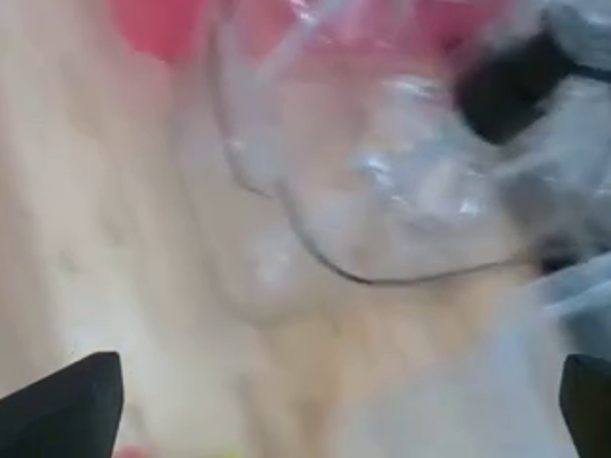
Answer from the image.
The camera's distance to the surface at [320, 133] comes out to 385 mm.
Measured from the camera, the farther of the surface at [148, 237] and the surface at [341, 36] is the surface at [341, 36].
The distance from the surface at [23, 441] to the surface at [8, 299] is 220 mm.
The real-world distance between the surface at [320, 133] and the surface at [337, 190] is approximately 37 mm.
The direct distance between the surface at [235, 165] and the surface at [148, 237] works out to 69 mm.
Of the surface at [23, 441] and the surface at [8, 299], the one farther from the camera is the surface at [8, 299].
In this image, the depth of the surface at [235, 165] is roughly 351 mm.
